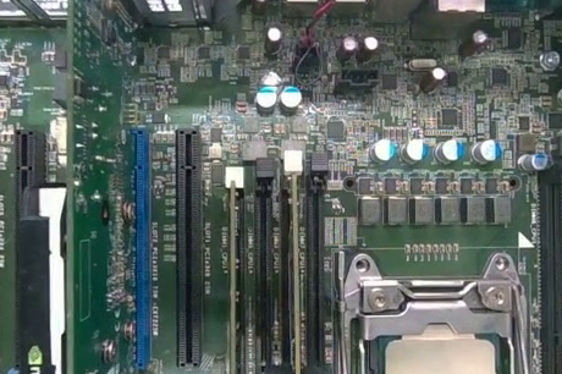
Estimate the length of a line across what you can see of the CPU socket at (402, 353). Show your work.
True size ≈ 7.5 cm
Endpoints: (336, 353), (526, 355)
Size in the image = sqrt((526 - 336)^2 + (355 - 353)^2) = 190 px
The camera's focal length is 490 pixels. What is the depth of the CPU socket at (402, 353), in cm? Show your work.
Depth = focal length * true size / size in the image = 490 * 7.5 / 190 = 19.3 cm
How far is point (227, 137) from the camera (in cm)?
19.1
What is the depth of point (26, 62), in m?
0.190
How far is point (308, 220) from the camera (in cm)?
18.9
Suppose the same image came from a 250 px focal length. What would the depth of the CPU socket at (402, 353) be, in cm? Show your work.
Depth = focal length * true size / size in the image = 250 * 7.5 / 190 = 9.9 cm
